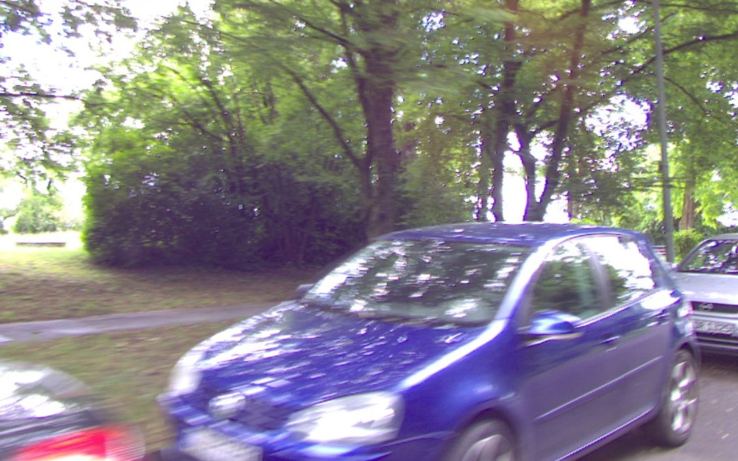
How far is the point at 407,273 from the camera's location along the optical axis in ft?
17.8

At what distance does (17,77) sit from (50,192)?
4729 cm

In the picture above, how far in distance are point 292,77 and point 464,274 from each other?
7385mm

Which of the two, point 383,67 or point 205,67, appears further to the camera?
point 205,67

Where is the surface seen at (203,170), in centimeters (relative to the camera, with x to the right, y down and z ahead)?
(-431, -150, 1785)

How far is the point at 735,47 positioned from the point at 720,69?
165cm

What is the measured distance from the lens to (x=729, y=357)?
8.75 meters

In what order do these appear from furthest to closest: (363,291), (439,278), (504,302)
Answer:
(504,302)
(363,291)
(439,278)

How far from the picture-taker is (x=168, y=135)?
730 inches

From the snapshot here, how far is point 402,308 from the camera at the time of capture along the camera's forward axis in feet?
17.9

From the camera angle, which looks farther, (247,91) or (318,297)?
(247,91)

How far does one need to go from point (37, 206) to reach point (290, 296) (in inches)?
2135

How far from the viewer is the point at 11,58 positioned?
47.8 feet

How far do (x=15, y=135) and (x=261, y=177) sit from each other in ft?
23.1

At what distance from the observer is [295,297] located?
455 centimetres

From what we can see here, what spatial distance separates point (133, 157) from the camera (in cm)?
1654

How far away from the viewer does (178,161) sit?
17.6 m

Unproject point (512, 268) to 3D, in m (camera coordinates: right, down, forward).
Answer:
(0.82, 0.21, 4.38)

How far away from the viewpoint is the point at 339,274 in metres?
4.79

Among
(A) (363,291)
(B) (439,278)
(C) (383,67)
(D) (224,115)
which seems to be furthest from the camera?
(D) (224,115)

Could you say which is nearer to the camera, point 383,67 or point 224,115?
point 383,67

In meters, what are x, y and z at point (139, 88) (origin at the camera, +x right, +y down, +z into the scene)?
(-6.12, -3.67, 17.97)

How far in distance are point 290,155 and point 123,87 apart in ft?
15.6
